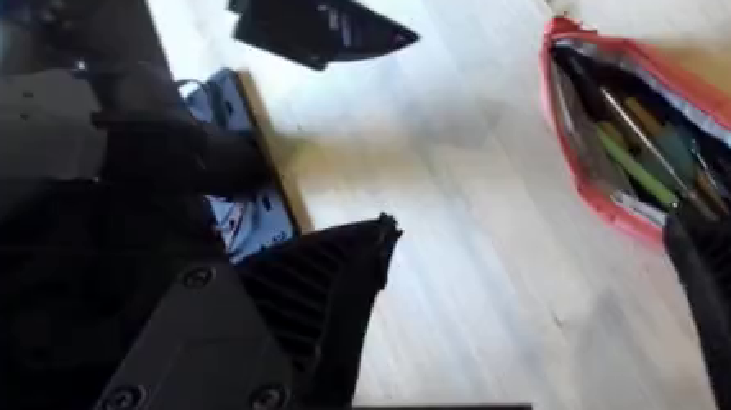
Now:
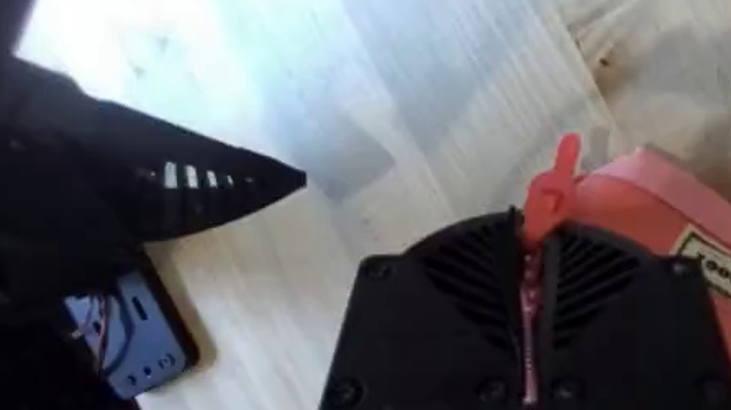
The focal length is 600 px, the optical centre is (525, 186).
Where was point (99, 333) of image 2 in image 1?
[232, 228]
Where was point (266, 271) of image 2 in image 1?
[358, 167]
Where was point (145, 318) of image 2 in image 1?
[269, 210]
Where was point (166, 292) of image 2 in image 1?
[286, 195]
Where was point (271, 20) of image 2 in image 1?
hidden
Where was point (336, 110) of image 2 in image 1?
[414, 62]
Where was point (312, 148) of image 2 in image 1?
[397, 85]
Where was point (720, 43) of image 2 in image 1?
out of view
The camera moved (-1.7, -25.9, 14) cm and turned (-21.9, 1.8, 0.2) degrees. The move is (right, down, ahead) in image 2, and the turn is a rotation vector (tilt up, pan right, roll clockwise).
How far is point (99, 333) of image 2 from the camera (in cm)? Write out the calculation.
In image 1: (232, 228)
Lens distortion: small
With the camera's turn undone = (232, 228) rotated by (21.9, -1.8, -0.2) degrees = (193, -8)
Disparity in y = -8 - 333 = -341 px
Pixels from centre = -8 - 186 = -194 px
Depth = (focal length * move down - pixels from centre * move ahead) / disparity = (600 * (-25.9) - (-194) * 14) / (-341) = (-15540 - (-2716)) / (-341) = -12824 / (-341) = 37.6 cm
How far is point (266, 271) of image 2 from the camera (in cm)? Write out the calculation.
In image 1: (358, 167)
Lens distortion: small
With the camera's turn undone = (358, 167) rotated by (21.9, -1.8, -0.2) degrees = (320, -78)
Disparity in y = -78 - 271 = -349 px
Pixels from centre = -78 - 186 = -264 px
Depth = (focal length * move down - pixels from centre * move ahead) / disparity = (600 * (-25.9) - (-264) * 14) / (-349) = (-15540 - (-3696)) / (-349) = -11844 / (-349) = 33.9 cm
